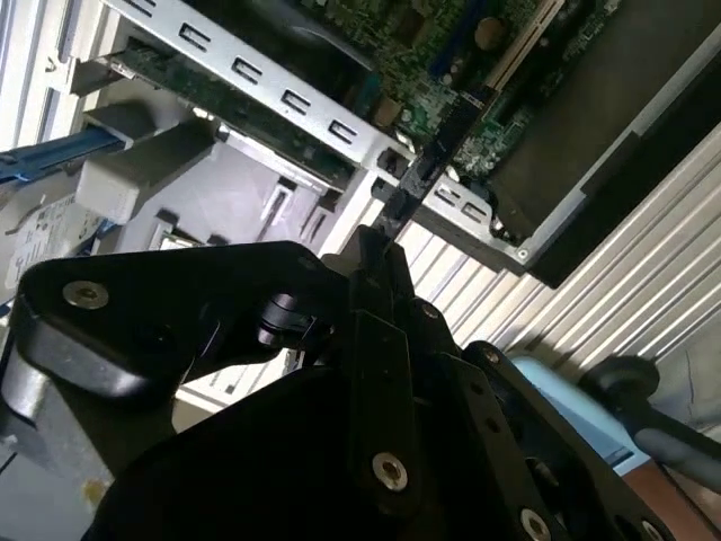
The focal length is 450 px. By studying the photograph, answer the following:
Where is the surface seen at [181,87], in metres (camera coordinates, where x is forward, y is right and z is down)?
(0.270, -0.109, -0.111)

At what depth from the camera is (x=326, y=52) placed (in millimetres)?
189

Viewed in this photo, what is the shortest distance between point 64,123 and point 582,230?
0.383 m

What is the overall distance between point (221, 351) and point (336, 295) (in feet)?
0.097

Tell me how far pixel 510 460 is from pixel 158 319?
0.063m

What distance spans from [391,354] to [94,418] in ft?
0.166

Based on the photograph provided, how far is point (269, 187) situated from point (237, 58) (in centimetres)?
19.5

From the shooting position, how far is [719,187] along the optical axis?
36.6 centimetres

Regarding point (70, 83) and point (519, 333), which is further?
point (519, 333)

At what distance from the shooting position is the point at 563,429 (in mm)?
93

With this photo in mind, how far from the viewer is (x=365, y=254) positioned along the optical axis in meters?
0.138

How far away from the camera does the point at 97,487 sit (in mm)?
60

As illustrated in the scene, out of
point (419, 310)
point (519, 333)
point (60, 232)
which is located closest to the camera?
point (419, 310)

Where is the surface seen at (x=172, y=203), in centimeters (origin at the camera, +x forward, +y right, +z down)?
(37.5, -15.8, -5.6)

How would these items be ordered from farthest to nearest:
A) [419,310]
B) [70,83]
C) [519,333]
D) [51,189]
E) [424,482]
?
[519,333], [51,189], [70,83], [419,310], [424,482]

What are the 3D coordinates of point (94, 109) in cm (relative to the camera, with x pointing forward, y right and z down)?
(31.7, -19.1, -11.5)

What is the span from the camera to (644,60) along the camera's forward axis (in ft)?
0.789

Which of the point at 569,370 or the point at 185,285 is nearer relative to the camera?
the point at 185,285

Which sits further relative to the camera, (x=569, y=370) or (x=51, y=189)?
(x=569, y=370)

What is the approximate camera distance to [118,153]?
0.248 metres

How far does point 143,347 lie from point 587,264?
414 millimetres

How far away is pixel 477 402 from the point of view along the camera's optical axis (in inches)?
3.27

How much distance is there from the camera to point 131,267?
0.082 m
